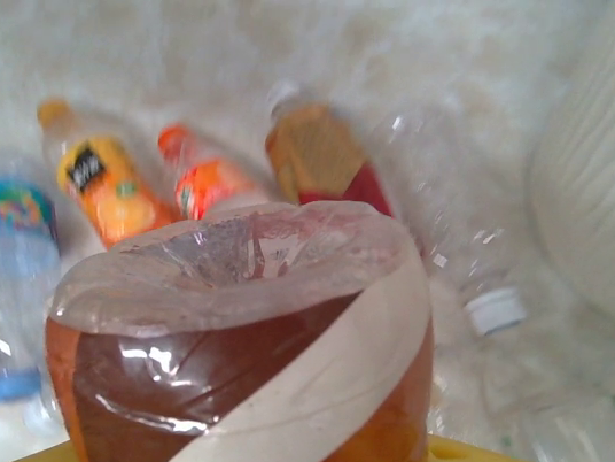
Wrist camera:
Viewing this image upside down (turned, not mirrored), which side of the orange juice bottle seen at (96, 174) is the white cap seen at (497, 309) on, left or right?
Answer: left
A tight bounding box around the white cap seen at (497, 309) must grow to also include the orange juice bottle seen at (96, 174). Which side edge has to be pushed outward, the right or left one?
Answer: left
